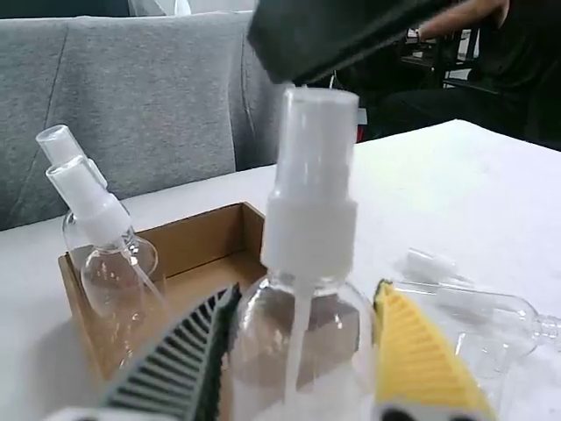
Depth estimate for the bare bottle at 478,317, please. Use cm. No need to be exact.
Its depth is about 30 centimetres.

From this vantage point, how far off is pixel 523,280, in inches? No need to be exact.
The camera is 13 inches from pixel 523,280.

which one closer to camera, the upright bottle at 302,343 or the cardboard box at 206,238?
The closer one is the upright bottle.

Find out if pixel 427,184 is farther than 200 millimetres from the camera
Yes.

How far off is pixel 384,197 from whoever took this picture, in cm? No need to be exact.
Looks like 47 centimetres.

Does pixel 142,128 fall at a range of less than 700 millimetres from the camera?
Yes.

